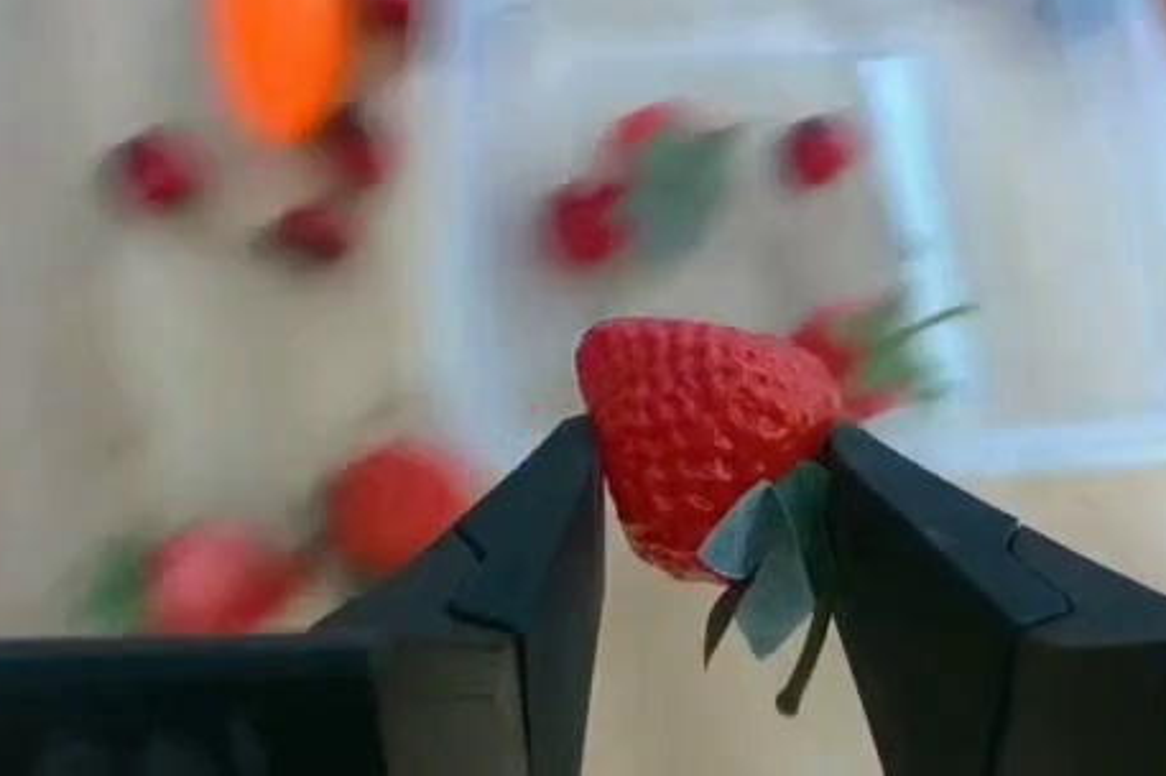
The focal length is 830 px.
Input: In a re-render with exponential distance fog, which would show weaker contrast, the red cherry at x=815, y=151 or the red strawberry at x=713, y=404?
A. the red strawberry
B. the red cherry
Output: B
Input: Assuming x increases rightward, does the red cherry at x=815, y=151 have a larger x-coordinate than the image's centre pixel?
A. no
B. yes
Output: B
